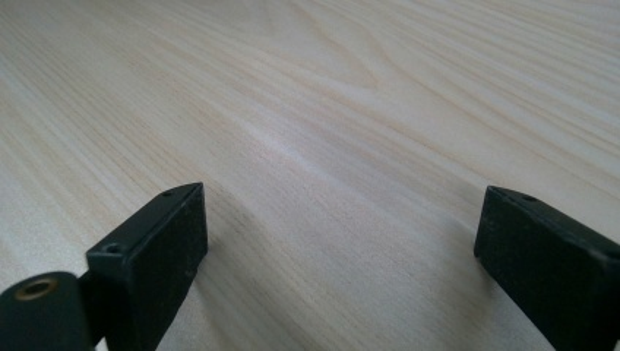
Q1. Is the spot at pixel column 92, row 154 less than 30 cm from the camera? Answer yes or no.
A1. yes

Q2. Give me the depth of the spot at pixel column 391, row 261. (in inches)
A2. 3.9 in

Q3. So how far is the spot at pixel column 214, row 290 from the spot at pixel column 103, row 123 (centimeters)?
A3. 8.1 cm

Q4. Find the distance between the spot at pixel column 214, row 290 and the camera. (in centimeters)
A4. 9.5 cm

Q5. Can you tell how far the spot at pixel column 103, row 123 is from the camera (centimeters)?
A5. 12.4 cm

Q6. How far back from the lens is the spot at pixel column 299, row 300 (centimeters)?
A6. 9.3 cm

